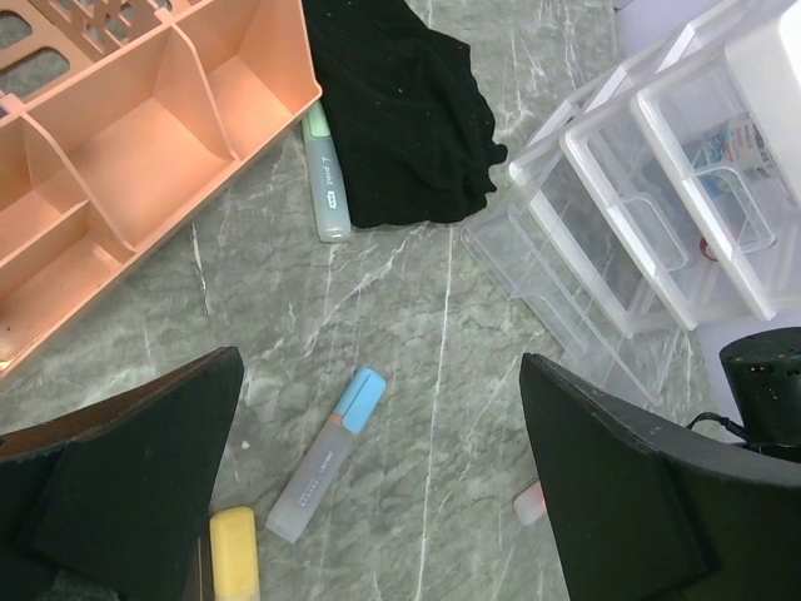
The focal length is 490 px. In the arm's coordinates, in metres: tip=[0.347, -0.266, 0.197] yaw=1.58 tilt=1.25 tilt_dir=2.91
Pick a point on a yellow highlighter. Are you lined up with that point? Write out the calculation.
Yellow highlighter: at (234, 556)
Where the gripper would land if it went straight down: (217, 402)
Gap right in the image ≈ 0.014 m
Gap up in the image ≈ -0.084 m
Image right, in the arm's axes = (cos(yaw), sin(yaw)) = (cos(1.58), sin(1.58)) = (-0.009, 1.000)
Image up, in the arm's axes = (-sin(yaw), cos(yaw)) = (-1.000, -0.009)
Move = gap right × image right + gap up × image up = 0.014 × (-0.009, 1.000) + (-0.084) × (-1.000, -0.009) = (0.084, 0.015) m
New position = tip + move = (0.347, -0.266) + (0.084, 0.015) = (0.431, -0.251) m
Length of the move = √(0.084² + 0.015²) = 0.085 m
Lined up (within 0.02 m)? 0.085 ≥ 0.02, so no
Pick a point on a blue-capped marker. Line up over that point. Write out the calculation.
Blue-capped marker: at (295, 506)
Where the gripper would land if it went straight down: (217, 402)
Gap right in the image ≈ 0.048 m
Gap up in the image ≈ -0.059 m
Image right, in the arm's axes = (cos(yaw), sin(yaw)) = (cos(1.58), sin(1.58)) = (-0.009, 1.000)
Image up, in the arm's axes = (-sin(yaw), cos(yaw)) = (-1.000, -0.009)
Move = gap right × image right + gap up × image up = 0.048 × (-0.009, 1.000) + (-0.059) × (-1.000, -0.009) = (0.059, 0.049) m
New position = tip + move = (0.347, -0.266) + (0.059, 0.049) = (0.406, -0.217) m
Length of the move = √(0.059² + 0.049²) = 0.077 m
Lined up before moving (within 0.02 m)? 0.077 ≥ 0.02, so no
